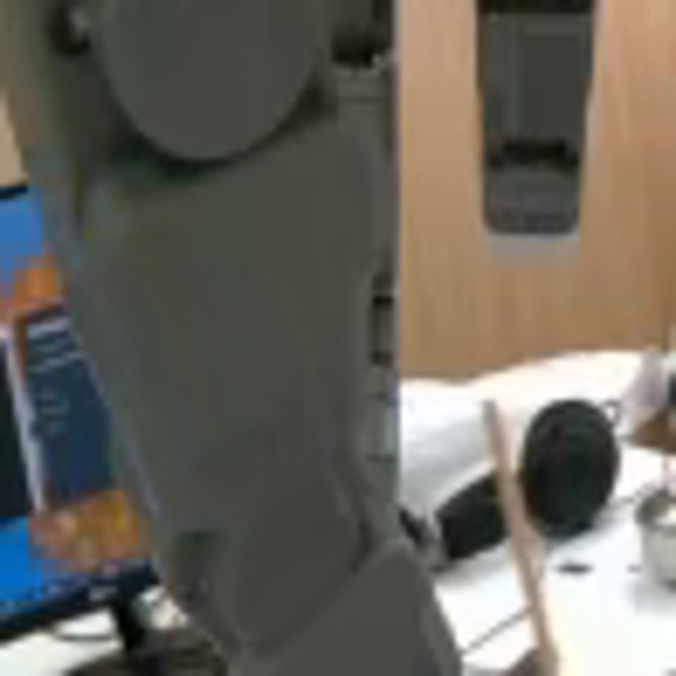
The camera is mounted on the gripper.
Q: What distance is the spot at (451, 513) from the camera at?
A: 40.0 in
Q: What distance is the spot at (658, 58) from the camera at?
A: 113.9 in
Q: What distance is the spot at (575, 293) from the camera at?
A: 106.0 in
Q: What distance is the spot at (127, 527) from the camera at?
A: 38.1 in
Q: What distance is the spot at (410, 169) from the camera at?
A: 102.6 in
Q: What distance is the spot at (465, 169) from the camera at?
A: 103.7 in
